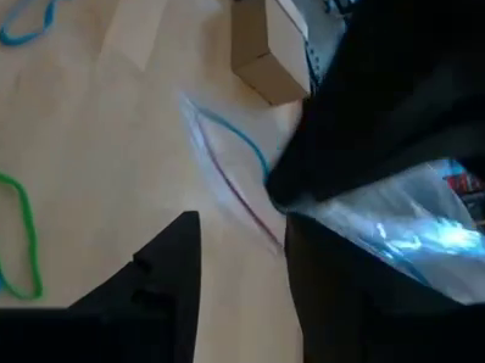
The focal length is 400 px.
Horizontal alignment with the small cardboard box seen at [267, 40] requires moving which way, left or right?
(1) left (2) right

2

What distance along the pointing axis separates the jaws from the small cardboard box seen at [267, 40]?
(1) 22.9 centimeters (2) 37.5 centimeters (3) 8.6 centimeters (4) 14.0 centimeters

2

